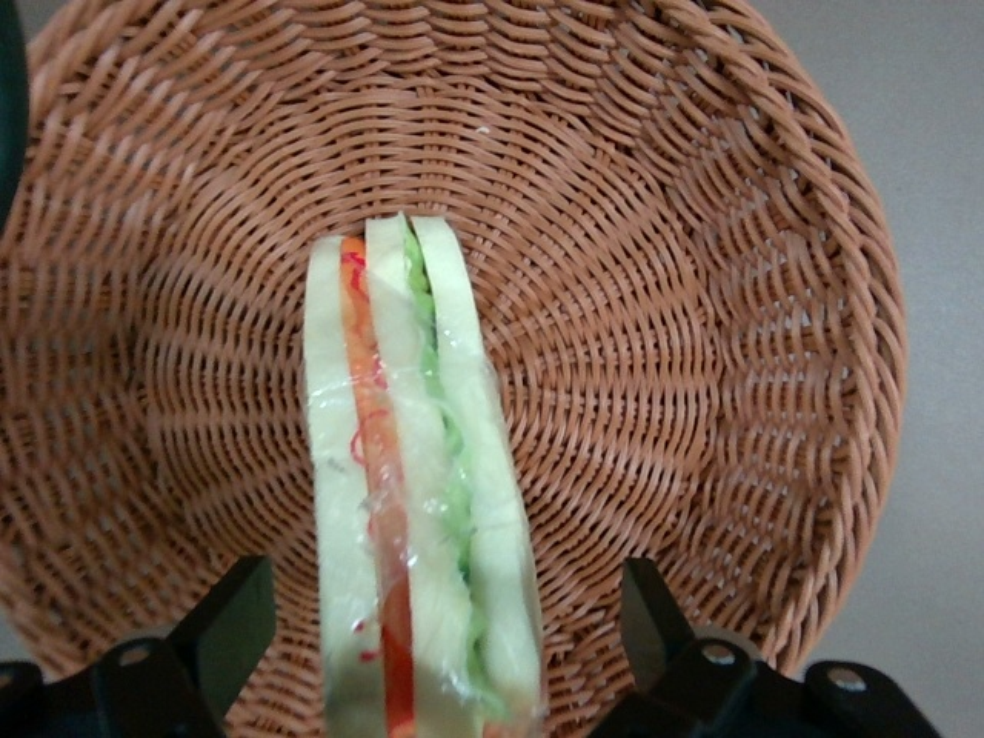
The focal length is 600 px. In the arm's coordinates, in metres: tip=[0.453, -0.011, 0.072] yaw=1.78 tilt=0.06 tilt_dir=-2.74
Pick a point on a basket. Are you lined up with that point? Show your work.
Basket: at (657, 199)
Spot straight below the gripper: (451, 567)
Gap right in the picture ~ 0.069 m
Gap up in the picture ~ 0.108 m
Picture right, in the arm's axes = (cos(yaw), sin(yaw)) = (cos(1.78), sin(1.78)) = (-0.208, 0.978)
Picture up, in the arm's axes = (-sin(yaw), cos(yaw)) = (-0.978, -0.208)
Move = gap right * picture right + gap up * picture up = 0.069 * (-0.208, 0.978) + 0.108 * (-0.978, -0.208) = (-0.120, 0.045) m
New position = tip + move = (0.453, -0.011) + (-0.120, 0.045) = (0.333, 0.034) m
Distance to move = sqrt((-0.120)**2 + 0.045**2) = 0.128 m
Lined up (within 0.02 m)? 0.128 >= 0.02, so no
